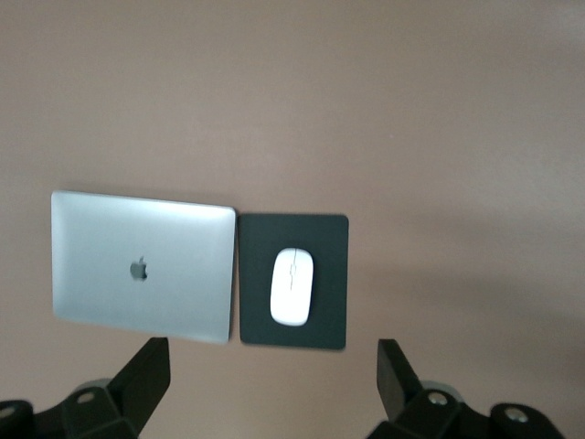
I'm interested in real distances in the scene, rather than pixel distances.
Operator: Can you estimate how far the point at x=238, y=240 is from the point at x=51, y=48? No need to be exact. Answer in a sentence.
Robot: A string stretched from the point at x=51, y=48 to the point at x=238, y=240 would measure 0.41 m.
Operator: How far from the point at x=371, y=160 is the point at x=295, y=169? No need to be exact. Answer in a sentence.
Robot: Between the point at x=295, y=169 and the point at x=371, y=160, the distance is 0.11 m.
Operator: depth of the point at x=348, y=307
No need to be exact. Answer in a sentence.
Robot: Along the camera's viewing axis, the point at x=348, y=307 is 0.53 m out.
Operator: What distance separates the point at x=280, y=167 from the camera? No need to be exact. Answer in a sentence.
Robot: Along the camera's viewing axis, the point at x=280, y=167 is 0.52 m out.
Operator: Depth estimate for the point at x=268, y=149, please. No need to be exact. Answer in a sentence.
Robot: Relative to the camera, the point at x=268, y=149 sits at a depth of 0.52 m.
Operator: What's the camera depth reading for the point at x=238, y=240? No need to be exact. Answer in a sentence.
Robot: The z-distance from the camera to the point at x=238, y=240 is 0.54 m.
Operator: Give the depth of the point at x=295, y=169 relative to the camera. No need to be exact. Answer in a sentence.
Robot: Along the camera's viewing axis, the point at x=295, y=169 is 0.51 m out.
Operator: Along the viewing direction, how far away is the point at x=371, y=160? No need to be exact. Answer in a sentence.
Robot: From the viewpoint of this photo, the point at x=371, y=160 is 0.50 m away.
